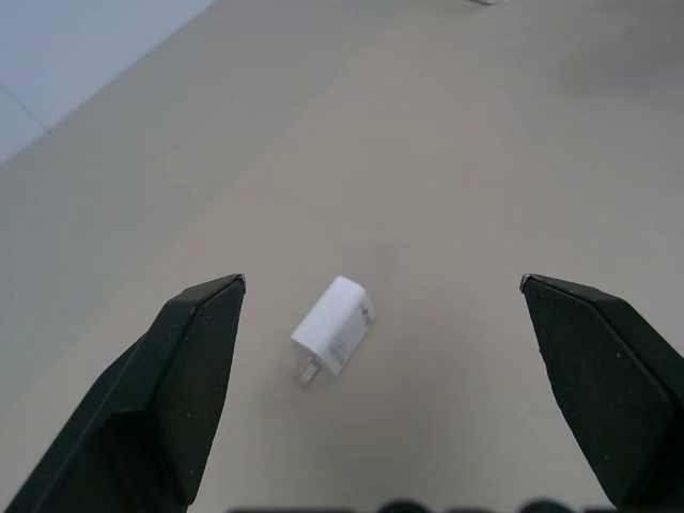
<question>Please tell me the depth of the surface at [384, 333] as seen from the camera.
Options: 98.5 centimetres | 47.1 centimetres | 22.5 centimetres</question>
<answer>22.5 centimetres</answer>
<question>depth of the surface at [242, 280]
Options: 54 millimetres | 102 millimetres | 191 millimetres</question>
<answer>102 millimetres</answer>
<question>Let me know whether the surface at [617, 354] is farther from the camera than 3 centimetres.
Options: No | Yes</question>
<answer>Yes</answer>
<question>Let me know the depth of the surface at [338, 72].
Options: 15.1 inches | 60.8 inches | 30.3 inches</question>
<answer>15.1 inches</answer>
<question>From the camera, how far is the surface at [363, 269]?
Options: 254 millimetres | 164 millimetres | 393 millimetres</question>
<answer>254 millimetres</answer>
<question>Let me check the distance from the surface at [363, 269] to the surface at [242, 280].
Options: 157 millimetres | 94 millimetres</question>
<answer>157 millimetres</answer>
